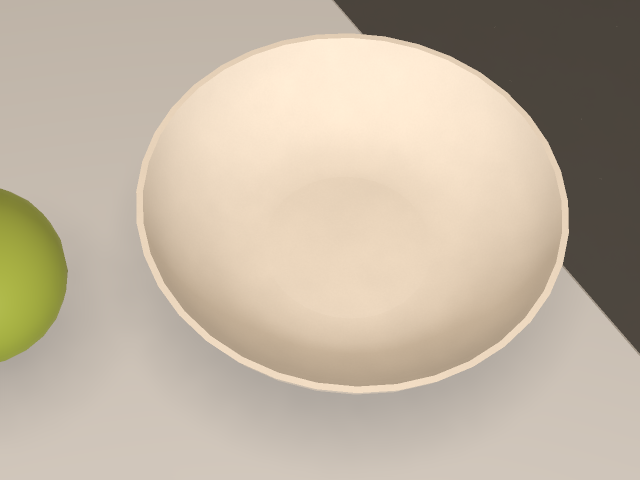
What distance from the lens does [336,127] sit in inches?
25.12

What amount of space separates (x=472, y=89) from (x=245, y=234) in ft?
0.43

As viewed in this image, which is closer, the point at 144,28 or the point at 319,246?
the point at 319,246

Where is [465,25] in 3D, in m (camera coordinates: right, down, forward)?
(0.216, -0.319, 1.885)

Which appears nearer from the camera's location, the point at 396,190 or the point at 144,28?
the point at 396,190

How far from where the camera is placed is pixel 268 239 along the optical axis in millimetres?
609

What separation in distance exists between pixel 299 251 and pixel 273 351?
0.06m

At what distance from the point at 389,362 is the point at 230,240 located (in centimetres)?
10.0

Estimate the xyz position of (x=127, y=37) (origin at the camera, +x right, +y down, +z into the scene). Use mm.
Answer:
(-103, -108, 679)

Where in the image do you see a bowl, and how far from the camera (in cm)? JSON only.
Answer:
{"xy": [352, 213], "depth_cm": 61.9}

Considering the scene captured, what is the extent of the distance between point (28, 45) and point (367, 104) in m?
0.18

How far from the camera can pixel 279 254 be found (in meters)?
0.60

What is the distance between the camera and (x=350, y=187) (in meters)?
0.63

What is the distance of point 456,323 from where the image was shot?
22.81 inches

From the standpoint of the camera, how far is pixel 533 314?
0.55 meters

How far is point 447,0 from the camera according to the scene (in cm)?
191.1

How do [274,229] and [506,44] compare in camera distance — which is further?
[506,44]

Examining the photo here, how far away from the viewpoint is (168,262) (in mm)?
569
